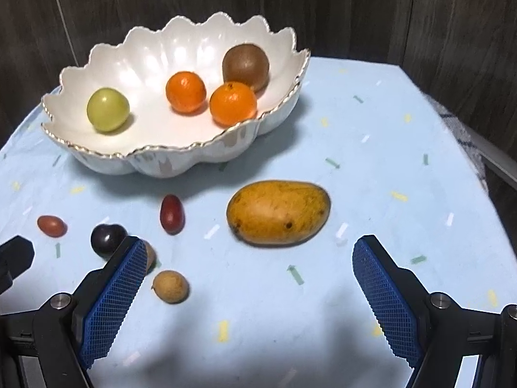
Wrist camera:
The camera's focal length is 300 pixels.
Q1. If this photo were rotated a quarter turn clockwise, would the green fruit at pixel x=108, y=105 end up below or above the mango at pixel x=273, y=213? Return JSON.
A1. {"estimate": "above"}

Q2. Would a block dropped immediately to the image-left of the green fruit at pixel x=108, y=105 crowd the space between the green fruit at pixel x=108, y=105 and the mango? Return JSON.
A2. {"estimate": "no"}

Q3. With the mango in the right hand and the tan round fruit at pixel x=170, y=285 in the left, each pinched across its width, which hand has the smaller gap between its fingers, right arm or left arm? Return JSON.
A3. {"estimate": "left arm"}

Q4. Towing the brown kiwi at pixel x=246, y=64 and the tan round fruit at pixel x=170, y=285 away from the lens together, is the brown kiwi the trailing one? Return JSON.
A4. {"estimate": "no"}

Q5. Held up at the same distance, which would hide a smaller area of the wall behind it, the tan round fruit at pixel x=170, y=285 or the mango? Return JSON.
A5. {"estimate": "the tan round fruit"}

Q6. Does reaching the brown kiwi with the camera take a longer move than reaching the mango? Return JSON.
A6. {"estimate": "yes"}

